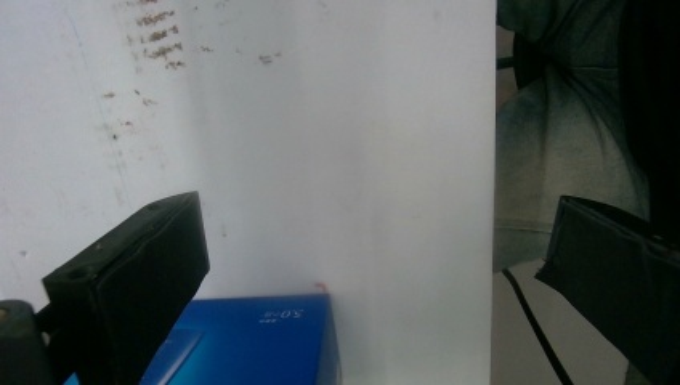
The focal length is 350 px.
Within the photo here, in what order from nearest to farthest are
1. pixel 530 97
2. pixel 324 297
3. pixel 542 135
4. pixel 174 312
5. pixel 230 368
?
pixel 174 312 → pixel 230 368 → pixel 324 297 → pixel 542 135 → pixel 530 97

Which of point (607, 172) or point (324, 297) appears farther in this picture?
point (607, 172)

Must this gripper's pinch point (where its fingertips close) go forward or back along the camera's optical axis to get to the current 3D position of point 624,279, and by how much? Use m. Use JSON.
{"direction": "back", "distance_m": 0.043}

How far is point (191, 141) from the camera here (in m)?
0.27

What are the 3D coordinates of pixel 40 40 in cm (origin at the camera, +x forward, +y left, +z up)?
(25.6, 22.2, 11.3)

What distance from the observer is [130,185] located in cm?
28.5

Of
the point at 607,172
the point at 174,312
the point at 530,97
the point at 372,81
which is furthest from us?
the point at 530,97

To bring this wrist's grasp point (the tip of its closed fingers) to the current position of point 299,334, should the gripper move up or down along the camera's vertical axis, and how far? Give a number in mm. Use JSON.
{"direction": "down", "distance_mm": 96}

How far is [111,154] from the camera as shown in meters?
0.28

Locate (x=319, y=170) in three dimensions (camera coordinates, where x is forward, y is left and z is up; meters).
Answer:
(0.273, 0.016, 0.017)

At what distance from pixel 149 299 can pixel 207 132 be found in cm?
22.2

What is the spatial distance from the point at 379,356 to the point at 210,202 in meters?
0.20

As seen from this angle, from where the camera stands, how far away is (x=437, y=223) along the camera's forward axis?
28.1 centimetres

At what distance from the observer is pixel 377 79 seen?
0.25 m

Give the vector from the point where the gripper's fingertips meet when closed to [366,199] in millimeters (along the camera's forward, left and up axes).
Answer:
(164, -11, 2)

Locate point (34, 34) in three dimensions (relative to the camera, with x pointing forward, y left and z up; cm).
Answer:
(25.5, 22.5, 11.7)

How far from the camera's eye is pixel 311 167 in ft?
0.90

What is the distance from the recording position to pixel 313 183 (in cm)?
27.6

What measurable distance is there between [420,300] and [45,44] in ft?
1.17

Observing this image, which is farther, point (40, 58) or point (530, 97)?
point (530, 97)

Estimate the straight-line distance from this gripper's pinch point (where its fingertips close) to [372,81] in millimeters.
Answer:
165

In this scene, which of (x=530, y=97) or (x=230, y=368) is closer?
(x=230, y=368)

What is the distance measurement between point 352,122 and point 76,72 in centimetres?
21.2

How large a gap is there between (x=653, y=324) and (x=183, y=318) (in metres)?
0.30

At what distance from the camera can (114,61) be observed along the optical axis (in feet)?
0.84

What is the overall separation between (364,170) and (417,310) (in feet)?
0.44

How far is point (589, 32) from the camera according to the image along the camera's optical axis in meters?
0.35
